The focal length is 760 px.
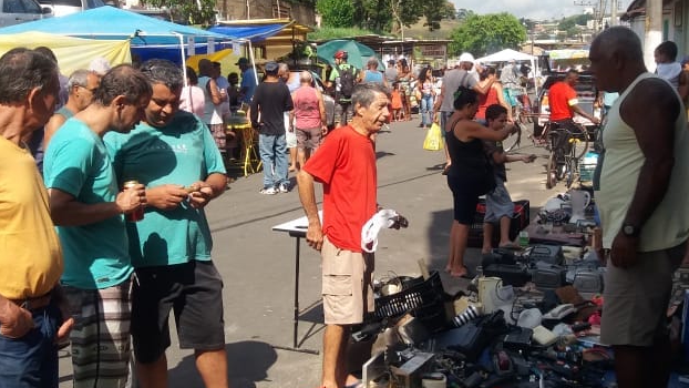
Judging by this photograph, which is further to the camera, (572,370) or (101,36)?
(101,36)

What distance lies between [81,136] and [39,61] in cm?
61

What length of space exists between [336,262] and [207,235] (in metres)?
0.86

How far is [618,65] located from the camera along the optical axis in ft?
12.7

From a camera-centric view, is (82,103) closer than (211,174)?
No

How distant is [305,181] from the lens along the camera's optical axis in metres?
4.68

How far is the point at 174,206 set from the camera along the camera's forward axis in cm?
411

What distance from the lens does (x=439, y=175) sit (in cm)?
1333

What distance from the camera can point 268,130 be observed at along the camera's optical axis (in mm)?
11779

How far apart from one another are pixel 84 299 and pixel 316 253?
497cm

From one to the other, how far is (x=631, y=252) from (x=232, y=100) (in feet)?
41.3

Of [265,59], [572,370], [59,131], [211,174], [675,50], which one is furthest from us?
[265,59]

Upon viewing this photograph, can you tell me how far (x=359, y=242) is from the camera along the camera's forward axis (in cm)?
470

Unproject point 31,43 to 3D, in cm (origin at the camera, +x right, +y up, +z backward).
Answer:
(-436, 210, -1078)

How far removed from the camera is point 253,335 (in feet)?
20.2

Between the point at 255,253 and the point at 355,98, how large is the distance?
4.08 m

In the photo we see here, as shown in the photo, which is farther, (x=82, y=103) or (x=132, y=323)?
(x=82, y=103)

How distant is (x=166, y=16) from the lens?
25040mm

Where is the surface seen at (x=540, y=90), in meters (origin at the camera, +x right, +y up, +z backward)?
(6.11, 3.24, -23.59)

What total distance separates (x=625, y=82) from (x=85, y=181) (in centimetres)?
273

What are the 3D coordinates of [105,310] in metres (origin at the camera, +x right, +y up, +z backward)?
(-1.14, -0.56, -3.74)

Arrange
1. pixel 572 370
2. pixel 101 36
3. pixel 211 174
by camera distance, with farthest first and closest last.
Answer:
1. pixel 101 36
2. pixel 572 370
3. pixel 211 174

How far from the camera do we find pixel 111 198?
373 centimetres
